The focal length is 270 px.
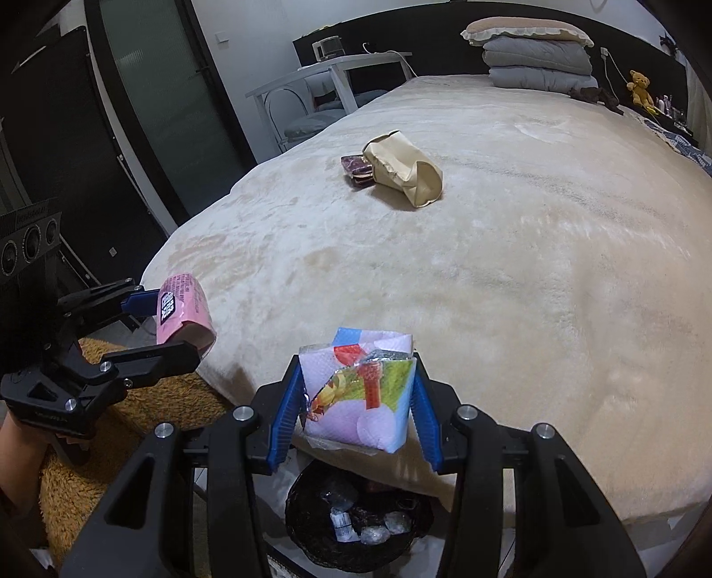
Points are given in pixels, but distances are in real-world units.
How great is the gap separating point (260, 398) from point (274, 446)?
23 millimetres

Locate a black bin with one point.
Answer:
[312,534]

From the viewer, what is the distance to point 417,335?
0.625 ft

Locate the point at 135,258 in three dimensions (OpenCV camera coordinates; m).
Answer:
(-1.064, -0.177, 1.018)

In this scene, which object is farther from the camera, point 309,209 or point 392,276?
point 309,209

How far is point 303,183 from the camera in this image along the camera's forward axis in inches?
15.71

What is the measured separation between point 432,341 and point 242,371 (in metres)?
0.160

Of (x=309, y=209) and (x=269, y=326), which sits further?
(x=309, y=209)

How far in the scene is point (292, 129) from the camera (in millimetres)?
1299

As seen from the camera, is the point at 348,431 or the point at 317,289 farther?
the point at 317,289

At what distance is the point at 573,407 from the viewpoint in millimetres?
121

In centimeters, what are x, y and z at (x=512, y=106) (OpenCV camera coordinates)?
(45.1, -53.3, 53.4)

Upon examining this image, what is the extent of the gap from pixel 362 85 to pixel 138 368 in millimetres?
2236

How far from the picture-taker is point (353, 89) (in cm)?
169.1

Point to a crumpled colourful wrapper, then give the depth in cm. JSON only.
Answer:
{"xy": [356, 396], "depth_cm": 9.7}

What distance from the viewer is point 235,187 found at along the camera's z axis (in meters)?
0.511

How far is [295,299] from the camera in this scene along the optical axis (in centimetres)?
24.0

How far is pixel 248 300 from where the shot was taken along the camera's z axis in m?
0.258

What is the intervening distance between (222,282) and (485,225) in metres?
0.289
